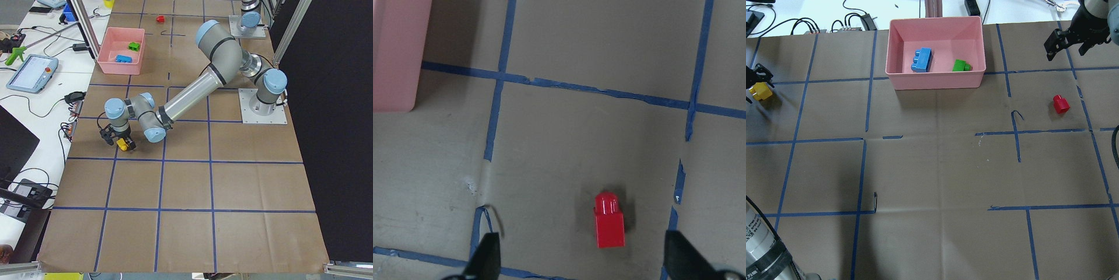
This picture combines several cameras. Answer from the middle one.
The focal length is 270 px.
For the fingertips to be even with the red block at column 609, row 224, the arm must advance 14 cm.
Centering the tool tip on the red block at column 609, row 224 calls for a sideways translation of 4 cm to the right.
